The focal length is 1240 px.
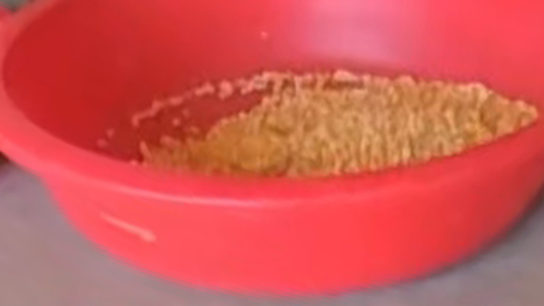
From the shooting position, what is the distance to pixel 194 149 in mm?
1460

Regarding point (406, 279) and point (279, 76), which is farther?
point (279, 76)

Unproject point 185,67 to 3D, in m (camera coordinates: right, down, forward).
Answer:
(-0.108, -0.107, 1.554)

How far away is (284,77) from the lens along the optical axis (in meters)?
1.591

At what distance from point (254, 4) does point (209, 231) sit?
52.3 centimetres

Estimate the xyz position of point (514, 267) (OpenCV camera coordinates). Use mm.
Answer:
(230, 109, 1210)

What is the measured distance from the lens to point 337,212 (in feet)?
3.549

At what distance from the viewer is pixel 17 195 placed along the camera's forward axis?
134.3cm

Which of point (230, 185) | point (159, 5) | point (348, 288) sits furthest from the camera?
point (159, 5)

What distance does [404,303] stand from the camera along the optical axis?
3.880 ft

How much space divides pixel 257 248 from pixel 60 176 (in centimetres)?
19.4

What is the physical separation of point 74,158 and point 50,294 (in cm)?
18.5

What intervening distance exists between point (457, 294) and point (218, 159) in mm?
350

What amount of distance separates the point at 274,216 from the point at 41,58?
0.521 metres

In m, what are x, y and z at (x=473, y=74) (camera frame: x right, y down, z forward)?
(0.248, -0.098, 1.563)

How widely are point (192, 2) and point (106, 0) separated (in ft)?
0.372

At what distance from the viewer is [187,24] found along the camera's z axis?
1.533 m

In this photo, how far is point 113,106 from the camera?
1552mm

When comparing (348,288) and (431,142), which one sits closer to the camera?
(348,288)

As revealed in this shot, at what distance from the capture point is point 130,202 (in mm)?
1115

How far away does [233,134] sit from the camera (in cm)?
146.2

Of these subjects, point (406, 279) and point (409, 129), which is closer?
point (406, 279)

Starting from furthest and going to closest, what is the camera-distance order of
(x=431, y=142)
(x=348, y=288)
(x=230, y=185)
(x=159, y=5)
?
(x=159, y=5), (x=431, y=142), (x=348, y=288), (x=230, y=185)
